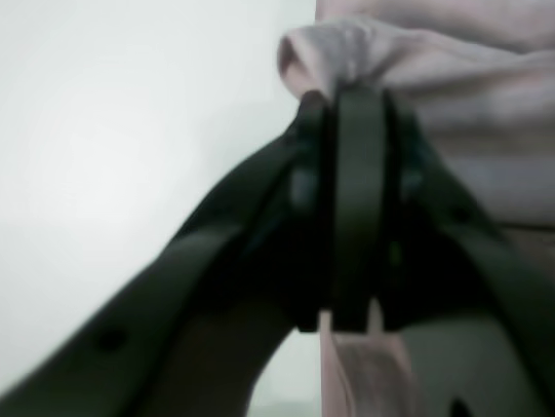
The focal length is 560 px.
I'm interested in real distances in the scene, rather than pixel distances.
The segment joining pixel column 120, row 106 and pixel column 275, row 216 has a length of 11 cm.
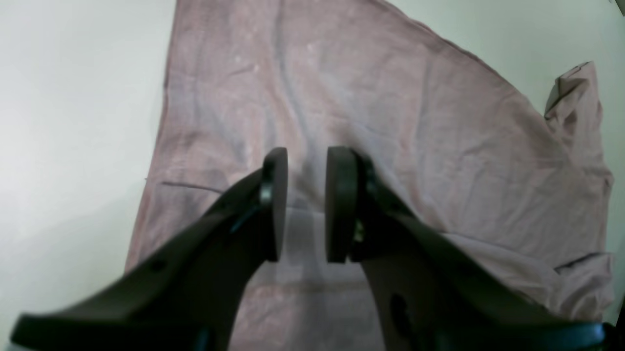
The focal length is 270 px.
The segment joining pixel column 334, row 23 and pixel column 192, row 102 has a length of 12 cm.
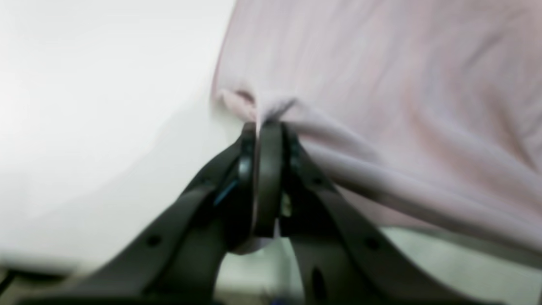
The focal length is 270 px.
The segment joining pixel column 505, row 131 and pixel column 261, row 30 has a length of 21 cm.
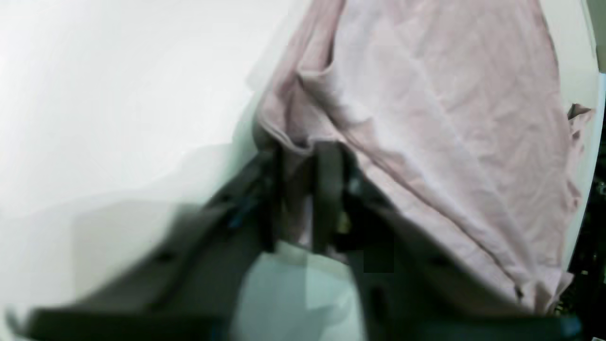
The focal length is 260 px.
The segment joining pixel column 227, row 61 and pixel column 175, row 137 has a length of 3 cm.
